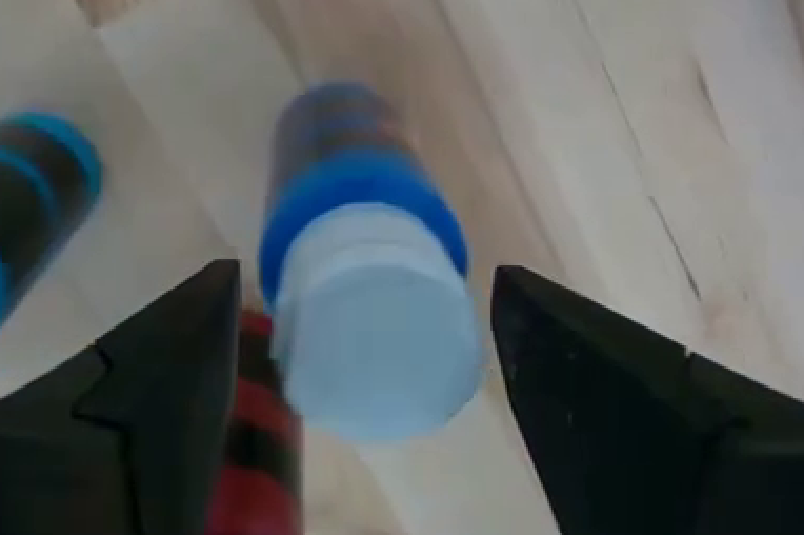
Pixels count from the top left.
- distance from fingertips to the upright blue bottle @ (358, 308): 2.7cm
